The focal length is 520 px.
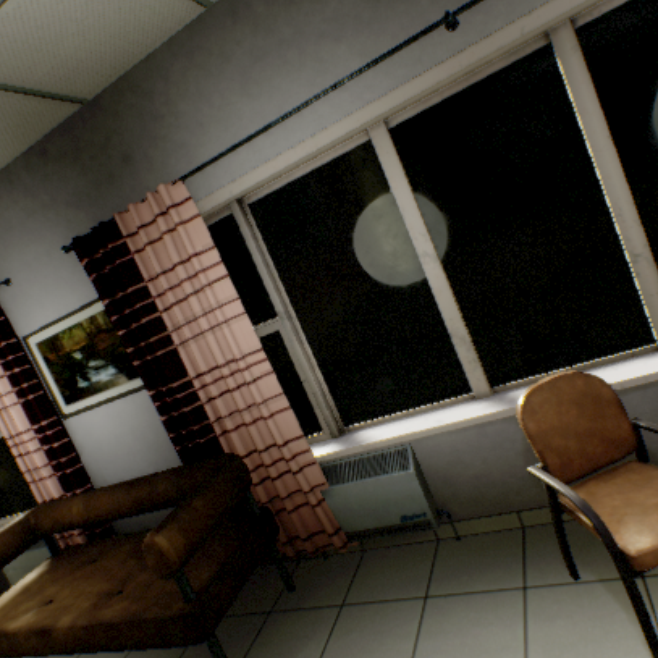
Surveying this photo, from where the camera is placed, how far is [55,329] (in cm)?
375

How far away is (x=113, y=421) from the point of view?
3.81 meters

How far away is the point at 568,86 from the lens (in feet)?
8.16

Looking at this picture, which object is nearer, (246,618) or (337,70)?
(337,70)

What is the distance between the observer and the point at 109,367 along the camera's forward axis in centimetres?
368

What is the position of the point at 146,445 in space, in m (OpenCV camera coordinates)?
(-1.37, 0.87, 3.77)

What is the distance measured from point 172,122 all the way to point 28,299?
183 centimetres

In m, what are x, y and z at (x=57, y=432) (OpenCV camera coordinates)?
(-2.08, 0.79, 3.83)

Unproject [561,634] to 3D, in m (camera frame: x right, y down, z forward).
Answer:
(0.96, 1.28, 2.19)

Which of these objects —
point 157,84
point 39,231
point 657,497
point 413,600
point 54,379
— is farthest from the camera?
point 54,379

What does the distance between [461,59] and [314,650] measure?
300 cm

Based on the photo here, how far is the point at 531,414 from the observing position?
2.34 metres

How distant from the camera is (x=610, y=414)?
2.34 m

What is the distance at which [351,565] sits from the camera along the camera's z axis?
325 centimetres

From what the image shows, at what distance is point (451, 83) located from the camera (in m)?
2.65

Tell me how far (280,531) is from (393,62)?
2798 millimetres

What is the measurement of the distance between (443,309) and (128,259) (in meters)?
1.96

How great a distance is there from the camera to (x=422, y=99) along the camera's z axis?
8.92 ft

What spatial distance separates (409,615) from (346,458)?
93cm

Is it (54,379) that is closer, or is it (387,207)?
(387,207)

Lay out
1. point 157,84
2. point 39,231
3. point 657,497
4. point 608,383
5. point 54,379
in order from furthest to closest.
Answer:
point 54,379 → point 39,231 → point 157,84 → point 608,383 → point 657,497

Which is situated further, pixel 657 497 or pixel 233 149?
pixel 233 149

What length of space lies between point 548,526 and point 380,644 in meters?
1.12
